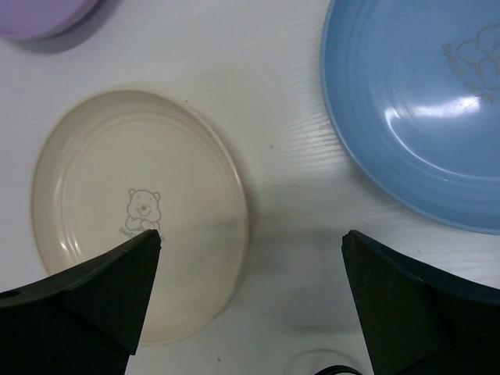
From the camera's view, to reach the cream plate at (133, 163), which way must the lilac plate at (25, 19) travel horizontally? right
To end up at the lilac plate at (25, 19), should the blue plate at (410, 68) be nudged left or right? left
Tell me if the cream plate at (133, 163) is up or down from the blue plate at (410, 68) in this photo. down
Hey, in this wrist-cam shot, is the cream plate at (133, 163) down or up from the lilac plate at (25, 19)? down
